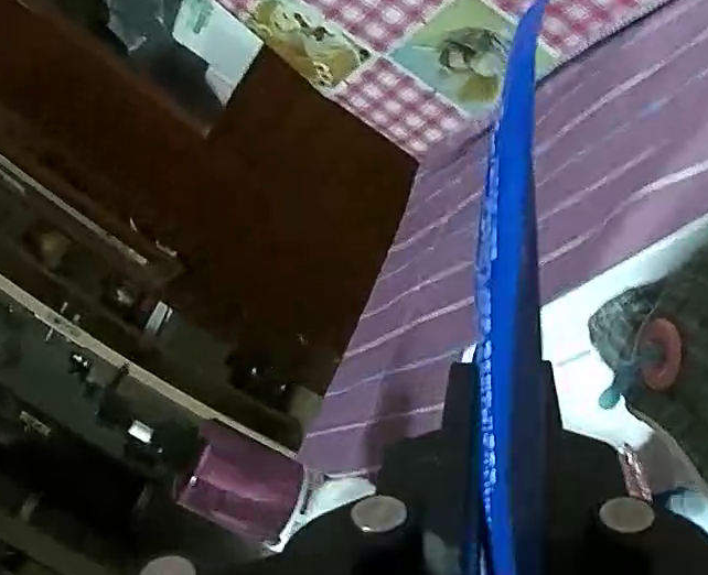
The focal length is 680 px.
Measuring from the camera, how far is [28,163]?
4.055ft

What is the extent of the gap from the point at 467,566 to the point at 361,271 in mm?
984

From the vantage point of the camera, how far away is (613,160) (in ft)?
1.326

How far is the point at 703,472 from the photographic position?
185mm

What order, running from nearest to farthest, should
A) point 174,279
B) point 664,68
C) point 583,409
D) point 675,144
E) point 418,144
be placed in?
point 583,409
point 675,144
point 664,68
point 418,144
point 174,279

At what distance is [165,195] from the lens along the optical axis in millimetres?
1123

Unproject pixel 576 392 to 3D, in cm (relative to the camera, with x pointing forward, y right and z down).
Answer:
(31.7, 10.7, 5.3)

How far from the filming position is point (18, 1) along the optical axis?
0.814m

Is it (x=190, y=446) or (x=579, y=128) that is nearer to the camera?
(x=190, y=446)

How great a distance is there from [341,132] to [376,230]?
19.7 centimetres

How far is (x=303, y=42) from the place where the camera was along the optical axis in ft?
2.031

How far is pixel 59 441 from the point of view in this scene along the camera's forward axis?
11.815ft

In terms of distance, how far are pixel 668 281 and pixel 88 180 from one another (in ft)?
3.897

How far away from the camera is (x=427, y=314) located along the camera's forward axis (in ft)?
1.769

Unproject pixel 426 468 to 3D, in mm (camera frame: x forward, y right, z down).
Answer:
(97, 10, 27)

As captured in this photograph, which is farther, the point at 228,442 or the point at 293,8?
the point at 293,8

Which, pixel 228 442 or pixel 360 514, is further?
pixel 228 442

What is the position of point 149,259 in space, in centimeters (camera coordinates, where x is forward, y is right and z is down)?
(141.5, -44.2, -5.2)

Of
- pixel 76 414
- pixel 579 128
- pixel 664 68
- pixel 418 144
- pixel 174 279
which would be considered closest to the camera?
pixel 664 68

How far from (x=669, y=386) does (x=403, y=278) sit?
439 millimetres

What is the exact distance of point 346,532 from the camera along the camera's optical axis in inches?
3.25

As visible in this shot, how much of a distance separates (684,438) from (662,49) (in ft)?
1.054

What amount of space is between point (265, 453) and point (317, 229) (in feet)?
2.145
